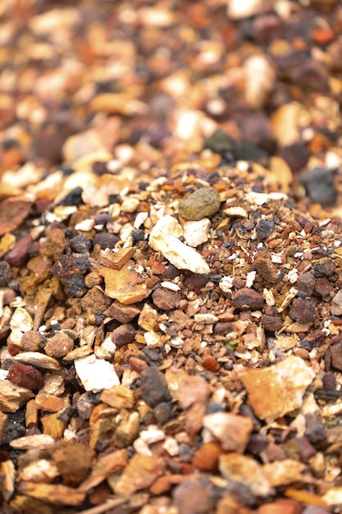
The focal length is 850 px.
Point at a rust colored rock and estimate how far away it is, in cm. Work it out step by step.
Location: (72, 461)
Edge pixels: (63, 441), (80, 482)
Size in pixels = √((80 - 63)² + (482 - 441)²) = 44 px
Actual size ≈ 1.3 cm
Depth = focal length · actual size / size in pixels = 850 · 1.3 / 44 = 25.1 cm
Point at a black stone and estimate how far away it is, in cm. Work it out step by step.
Location: (320, 185)
Edge pixels: (311, 170), (330, 204)
Size in pixels = √((330 - 311)² + (204 - 170)²) = 39 px
Actual size ≈ 1.6 cm
Depth = focal length · actual size / size in pixels = 850 · 1.6 / 39 = 34.9 cm
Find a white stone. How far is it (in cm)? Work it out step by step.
Location: (175, 246)
Edge pixels: (155, 225), (201, 273)
Size in pixels = √((201 - 155)² + (273 - 225)²) = 66 px
Actual size ≈ 2.2 cm
Depth = focal length · actual size / size in pixels = 850 · 2.2 / 66 = 28.3 cm
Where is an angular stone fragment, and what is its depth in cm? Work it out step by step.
Location: (277, 387)
Edge pixels: (250, 404), (310, 369)
Size in pixels = √((310 - 250)² + (404 - 369)²) = 69 px
Actual size ≈ 2.1 cm
Depth = focal length · actual size / size in pixels = 850 · 2.1 / 69 = 25.9 cm
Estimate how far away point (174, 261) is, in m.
0.279
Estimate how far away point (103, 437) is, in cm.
25.6
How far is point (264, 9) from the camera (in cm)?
40.8
